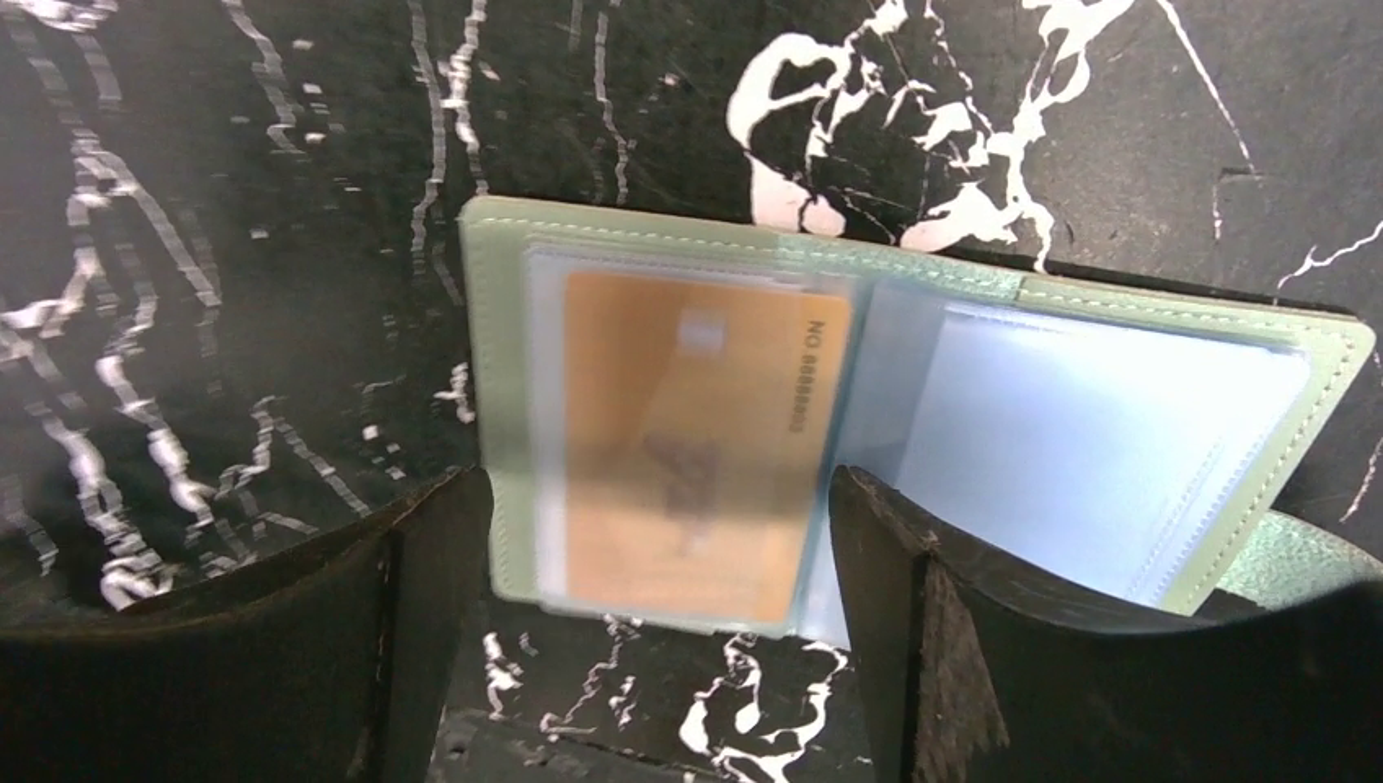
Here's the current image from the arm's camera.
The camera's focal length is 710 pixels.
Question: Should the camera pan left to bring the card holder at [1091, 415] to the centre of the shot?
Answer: no

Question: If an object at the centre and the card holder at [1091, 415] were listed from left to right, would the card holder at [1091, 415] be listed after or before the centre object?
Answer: after

